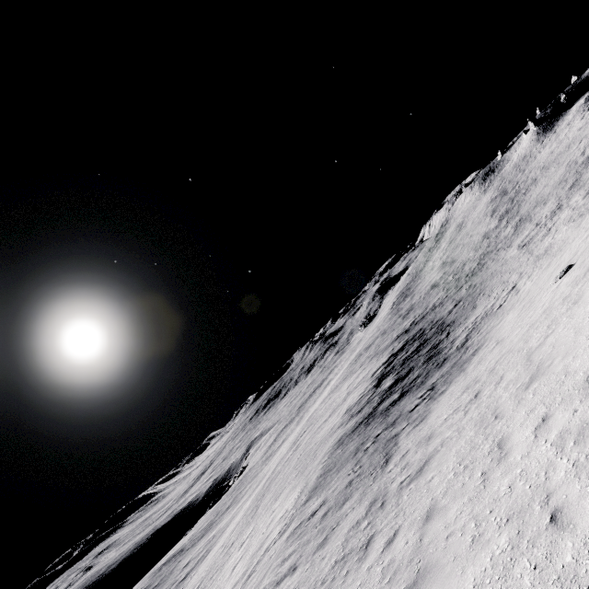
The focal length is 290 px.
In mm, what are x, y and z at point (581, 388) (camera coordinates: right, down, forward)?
(5240, 1724, 5383)

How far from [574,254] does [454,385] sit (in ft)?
27.7

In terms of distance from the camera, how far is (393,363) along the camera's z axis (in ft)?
90.5

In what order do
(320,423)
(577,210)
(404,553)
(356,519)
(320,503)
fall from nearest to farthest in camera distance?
1. (404,553)
2. (356,519)
3. (320,503)
4. (577,210)
5. (320,423)

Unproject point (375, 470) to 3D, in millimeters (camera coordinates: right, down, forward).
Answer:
(3142, 6798, 11359)

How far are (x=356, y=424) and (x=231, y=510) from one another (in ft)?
152

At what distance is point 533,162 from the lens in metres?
58.4

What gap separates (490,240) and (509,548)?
1962 inches

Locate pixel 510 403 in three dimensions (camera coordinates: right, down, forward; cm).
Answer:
(550, 278, 750)

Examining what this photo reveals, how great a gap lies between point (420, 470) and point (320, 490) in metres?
7.57

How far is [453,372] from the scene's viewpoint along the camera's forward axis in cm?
1510

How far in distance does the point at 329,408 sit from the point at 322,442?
11.2m

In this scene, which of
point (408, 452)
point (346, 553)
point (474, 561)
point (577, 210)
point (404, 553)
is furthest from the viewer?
point (577, 210)

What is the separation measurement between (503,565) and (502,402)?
5054mm

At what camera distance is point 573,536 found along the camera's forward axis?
3391mm

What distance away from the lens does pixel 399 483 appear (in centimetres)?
893

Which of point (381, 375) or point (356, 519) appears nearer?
point (356, 519)

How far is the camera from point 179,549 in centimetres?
5594

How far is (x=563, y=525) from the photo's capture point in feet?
11.8

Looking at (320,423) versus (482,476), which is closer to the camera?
(482,476)

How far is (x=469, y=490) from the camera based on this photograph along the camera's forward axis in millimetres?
5871

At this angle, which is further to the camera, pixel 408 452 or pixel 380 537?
pixel 408 452

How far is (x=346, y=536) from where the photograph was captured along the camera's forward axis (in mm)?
8672
